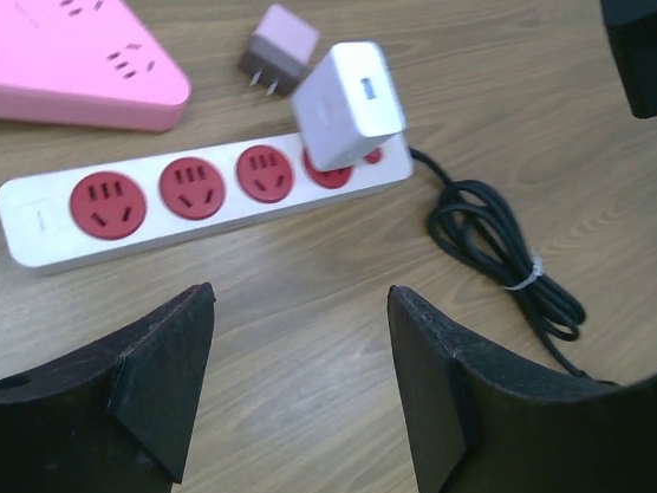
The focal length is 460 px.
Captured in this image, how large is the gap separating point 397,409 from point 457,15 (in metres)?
0.35

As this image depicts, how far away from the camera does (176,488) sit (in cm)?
25.3

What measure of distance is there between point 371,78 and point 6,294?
0.730ft

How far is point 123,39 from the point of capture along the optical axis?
250 millimetres

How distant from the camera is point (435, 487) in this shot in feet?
0.32

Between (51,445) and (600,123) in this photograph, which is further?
(600,123)

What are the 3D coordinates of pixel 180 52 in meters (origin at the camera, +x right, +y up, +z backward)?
(-0.097, 0.127, -0.297)

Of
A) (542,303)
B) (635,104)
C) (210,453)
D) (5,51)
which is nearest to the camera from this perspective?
(635,104)

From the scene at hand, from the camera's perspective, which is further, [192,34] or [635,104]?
[192,34]

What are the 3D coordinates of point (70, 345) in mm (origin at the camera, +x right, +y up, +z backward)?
(-137, -53, -241)

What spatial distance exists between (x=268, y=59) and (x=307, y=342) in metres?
0.18

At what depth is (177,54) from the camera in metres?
0.30

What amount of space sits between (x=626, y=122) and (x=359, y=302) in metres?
0.41

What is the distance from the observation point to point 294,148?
11.42 inches

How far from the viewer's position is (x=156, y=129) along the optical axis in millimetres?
275

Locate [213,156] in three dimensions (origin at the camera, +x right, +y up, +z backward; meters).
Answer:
(-0.067, 0.052, -0.266)

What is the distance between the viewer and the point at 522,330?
0.39 m

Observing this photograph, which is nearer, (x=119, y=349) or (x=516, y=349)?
(x=119, y=349)

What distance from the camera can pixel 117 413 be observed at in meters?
0.08

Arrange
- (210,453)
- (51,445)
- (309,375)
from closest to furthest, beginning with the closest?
(51,445) → (210,453) → (309,375)

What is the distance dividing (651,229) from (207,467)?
0.50 meters

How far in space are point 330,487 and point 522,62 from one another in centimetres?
41.7

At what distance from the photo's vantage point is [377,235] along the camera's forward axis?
341 millimetres
